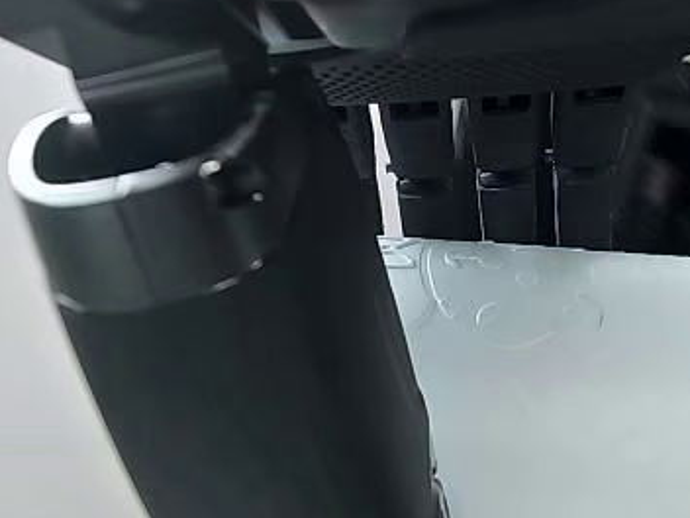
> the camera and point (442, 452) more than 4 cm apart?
yes
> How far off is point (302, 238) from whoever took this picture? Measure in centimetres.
6.1 cm
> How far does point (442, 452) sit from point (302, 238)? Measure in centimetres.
5.3 cm
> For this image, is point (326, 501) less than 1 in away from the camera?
no
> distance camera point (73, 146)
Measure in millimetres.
61 mm
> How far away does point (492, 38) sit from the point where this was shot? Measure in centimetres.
5.8 cm
